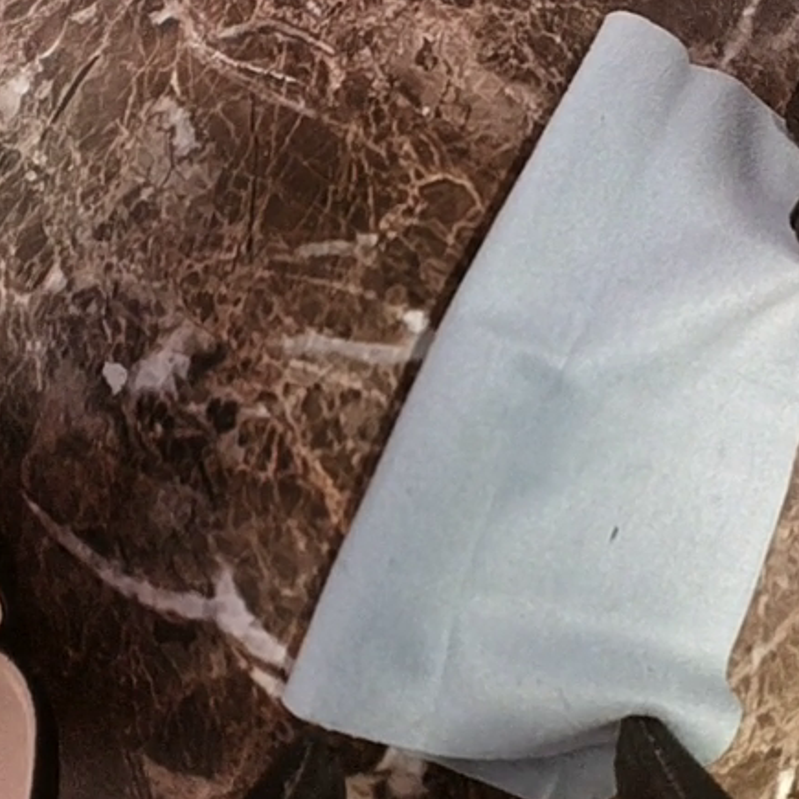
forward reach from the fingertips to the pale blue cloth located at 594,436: 1 inch
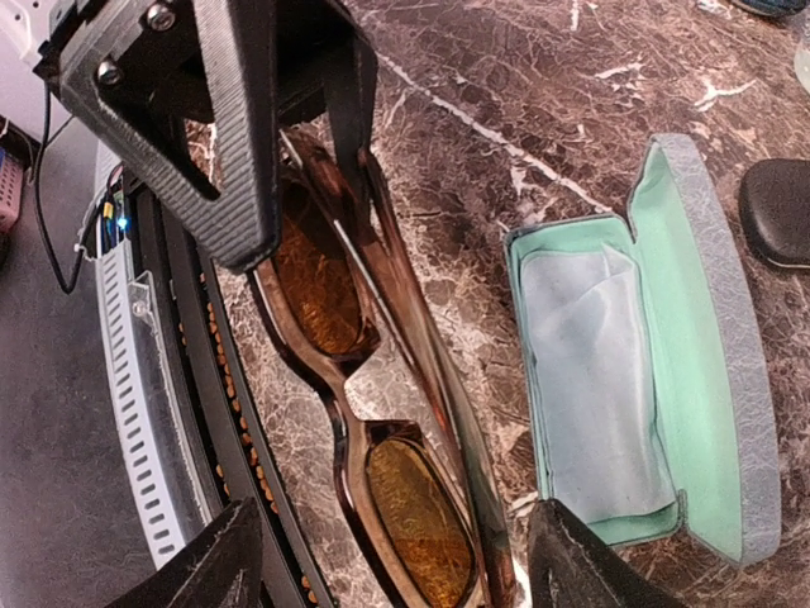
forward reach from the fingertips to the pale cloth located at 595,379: 4 inches
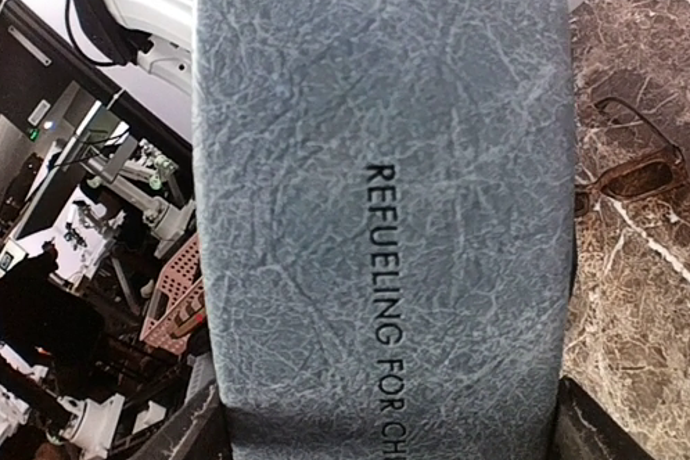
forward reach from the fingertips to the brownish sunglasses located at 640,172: 9 inches
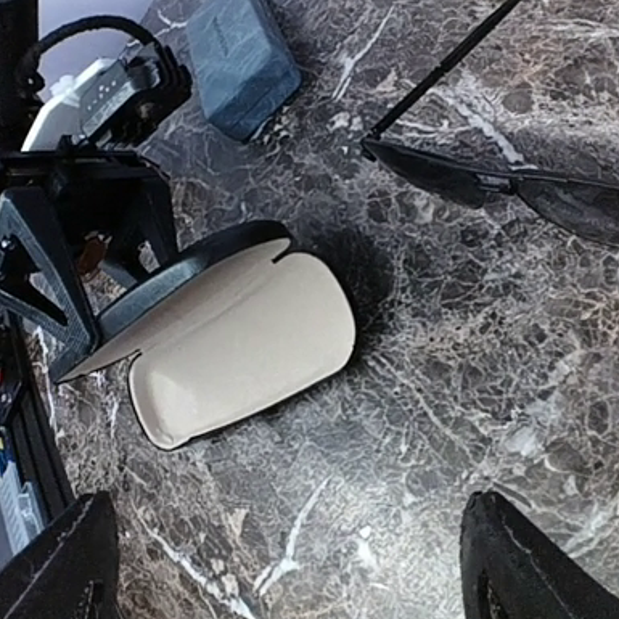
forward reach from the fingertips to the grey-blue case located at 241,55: 12 inches
